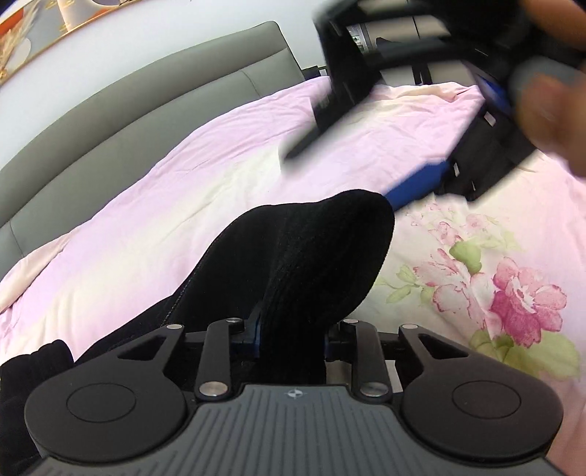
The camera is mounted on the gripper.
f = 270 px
* **pink floral bed cover position in the image:** (182, 204)
* **pixel (482, 307) range from camera (mm):** 182
* **pixel of the grey padded headboard:** (128, 121)
* **which farther pixel (436, 224) vs pixel (370, 307):** pixel (436, 224)
